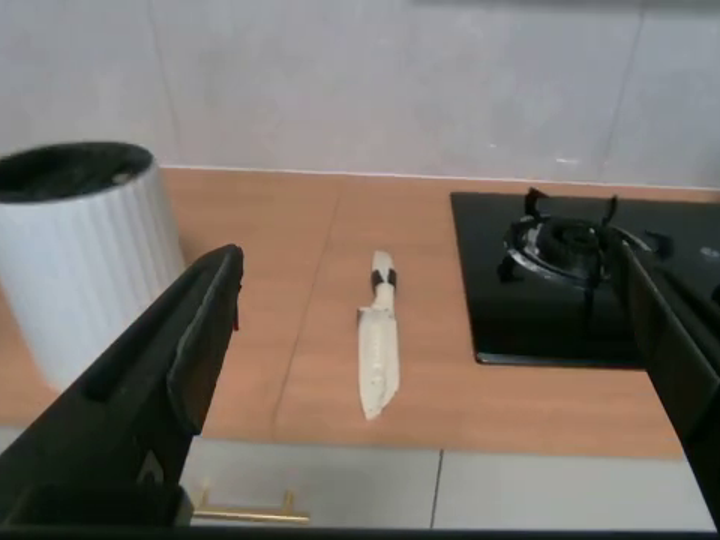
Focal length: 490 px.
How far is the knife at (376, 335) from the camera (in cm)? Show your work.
Physical size ≈ 4.0 cm
Endpoints: (359, 335), (396, 335)
Apparent size = 396 - 359 = 37 px
Depth = focal length * physical size / apparent size = 490 * 4.0 / 37 = 53.0 cm
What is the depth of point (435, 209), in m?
0.82
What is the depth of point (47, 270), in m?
0.37
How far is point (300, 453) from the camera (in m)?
0.43
